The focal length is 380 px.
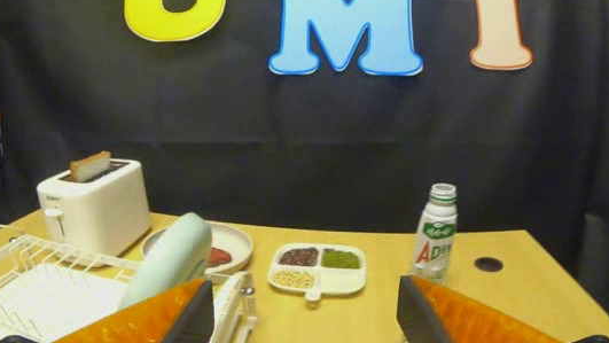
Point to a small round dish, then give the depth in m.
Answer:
(232, 249), 0.653 m

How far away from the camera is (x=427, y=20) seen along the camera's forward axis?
76.2cm

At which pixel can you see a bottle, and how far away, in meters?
(436,233), 0.477 meters

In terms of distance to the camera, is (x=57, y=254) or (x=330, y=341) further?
(x=57, y=254)

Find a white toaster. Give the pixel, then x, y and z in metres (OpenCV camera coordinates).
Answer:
[96,204], at (-0.334, 0.069, 0.541)

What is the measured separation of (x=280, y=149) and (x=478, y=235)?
1.568 feet

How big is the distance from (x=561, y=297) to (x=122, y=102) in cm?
101.6

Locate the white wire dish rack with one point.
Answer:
[28,289]

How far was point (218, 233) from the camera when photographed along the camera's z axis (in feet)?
2.30

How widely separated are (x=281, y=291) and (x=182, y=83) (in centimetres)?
57.8

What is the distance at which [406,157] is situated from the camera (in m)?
0.83

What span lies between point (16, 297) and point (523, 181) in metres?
1.08

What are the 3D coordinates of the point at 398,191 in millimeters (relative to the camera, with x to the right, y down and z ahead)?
(216, 54, 849)

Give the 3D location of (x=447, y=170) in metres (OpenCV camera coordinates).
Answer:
(0.334, 0.002, 0.833)

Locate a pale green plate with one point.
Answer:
(171,258)

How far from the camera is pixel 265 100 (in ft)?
2.69

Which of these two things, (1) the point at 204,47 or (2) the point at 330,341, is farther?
(1) the point at 204,47

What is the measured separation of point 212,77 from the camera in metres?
0.81

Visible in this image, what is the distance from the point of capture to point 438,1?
2.461ft

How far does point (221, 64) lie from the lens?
807 mm

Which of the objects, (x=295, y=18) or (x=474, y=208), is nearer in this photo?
(x=295, y=18)

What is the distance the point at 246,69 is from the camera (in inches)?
31.76
